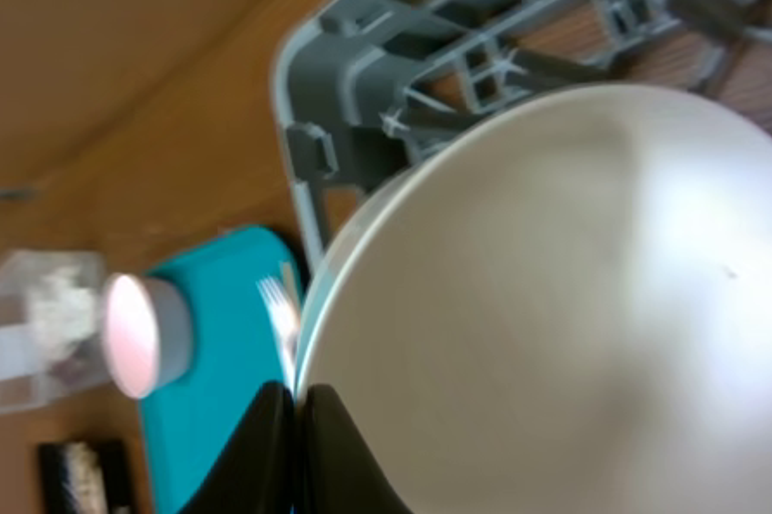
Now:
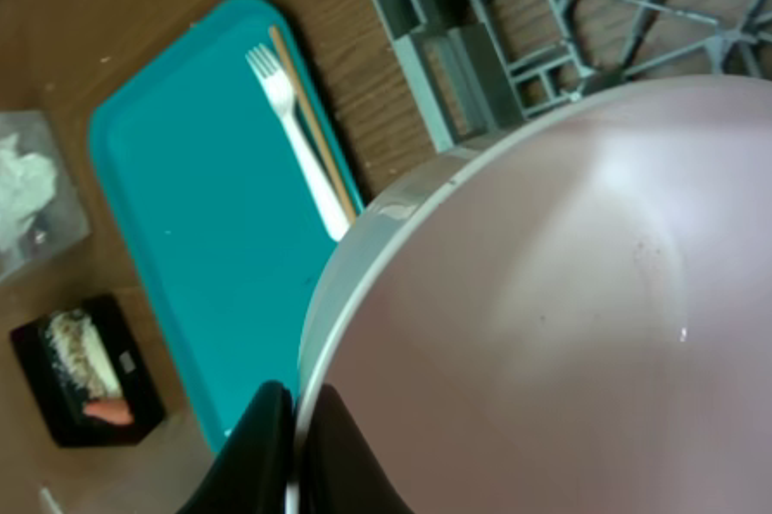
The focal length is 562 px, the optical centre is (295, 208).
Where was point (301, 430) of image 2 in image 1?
on the gripper
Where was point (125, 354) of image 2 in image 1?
[122, 509]
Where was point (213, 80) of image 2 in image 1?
[232, 286]
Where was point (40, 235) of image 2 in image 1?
[79, 363]
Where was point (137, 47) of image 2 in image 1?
[179, 231]
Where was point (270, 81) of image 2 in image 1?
[275, 311]
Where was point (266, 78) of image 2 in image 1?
[273, 307]
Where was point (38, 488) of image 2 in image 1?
out of view
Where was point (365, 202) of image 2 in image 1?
hidden
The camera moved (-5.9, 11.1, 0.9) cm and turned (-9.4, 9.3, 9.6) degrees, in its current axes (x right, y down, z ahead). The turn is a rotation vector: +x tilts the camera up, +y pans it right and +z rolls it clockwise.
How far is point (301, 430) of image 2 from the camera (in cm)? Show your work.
In image 1: it moves with the camera, so can't triangulate
Estimated depth ≈ 7.7 cm
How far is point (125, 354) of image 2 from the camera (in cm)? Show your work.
In image 1: (122, 509)
Lens distortion: small
Without the rotation = (122, 509) rotated by (9.4, -9.3, -9.6) degrees = (80, 443)
Parallax in y = 443 - 354 = 89 px
Pixels from centre = 443 - 208 = 235 px
Depth = (focal length · move down - pixels from centre · move ahead) / parallax = (562 · 11.1 - 235 · 0.9) / 89 = (6238.2 - 211.5) / 89 = 6026.7 / 89 = 67.7 cm
